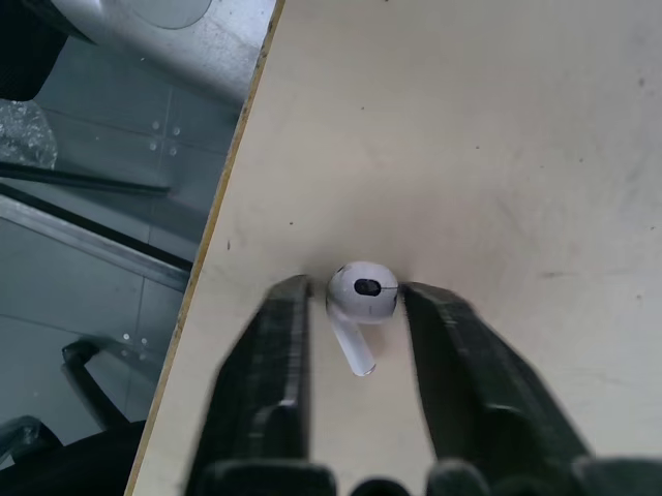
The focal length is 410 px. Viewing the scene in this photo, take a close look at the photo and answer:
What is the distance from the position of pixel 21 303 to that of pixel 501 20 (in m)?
1.11

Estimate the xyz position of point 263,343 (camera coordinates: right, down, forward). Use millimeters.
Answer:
(-12, 16, 70)

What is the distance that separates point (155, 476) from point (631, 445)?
0.452ft

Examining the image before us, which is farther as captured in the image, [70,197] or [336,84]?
[70,197]

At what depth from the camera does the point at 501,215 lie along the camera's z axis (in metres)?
0.10

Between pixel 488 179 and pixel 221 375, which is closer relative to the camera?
pixel 221 375

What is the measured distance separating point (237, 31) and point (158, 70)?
2.22 inches

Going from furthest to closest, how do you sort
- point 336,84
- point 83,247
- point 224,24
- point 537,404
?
point 83,247 → point 224,24 → point 336,84 → point 537,404

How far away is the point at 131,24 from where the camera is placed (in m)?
0.20

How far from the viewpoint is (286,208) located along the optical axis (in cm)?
10.1

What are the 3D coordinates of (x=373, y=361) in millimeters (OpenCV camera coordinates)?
(11, 30, 110)

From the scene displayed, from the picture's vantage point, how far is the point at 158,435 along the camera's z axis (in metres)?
0.11

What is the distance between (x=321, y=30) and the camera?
0.302 ft

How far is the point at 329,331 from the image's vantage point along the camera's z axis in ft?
0.36

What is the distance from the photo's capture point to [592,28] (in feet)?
0.31

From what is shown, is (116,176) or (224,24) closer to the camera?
(224,24)

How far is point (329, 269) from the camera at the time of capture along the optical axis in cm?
10.5

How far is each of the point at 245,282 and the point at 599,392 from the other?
104mm

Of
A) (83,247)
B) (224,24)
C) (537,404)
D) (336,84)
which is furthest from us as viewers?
(83,247)

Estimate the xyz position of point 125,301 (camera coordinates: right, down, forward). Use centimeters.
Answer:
(-46.0, 11.6, 89.5)

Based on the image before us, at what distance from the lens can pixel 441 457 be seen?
7.6 centimetres

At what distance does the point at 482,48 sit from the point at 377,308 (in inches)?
2.64

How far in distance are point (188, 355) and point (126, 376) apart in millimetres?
987
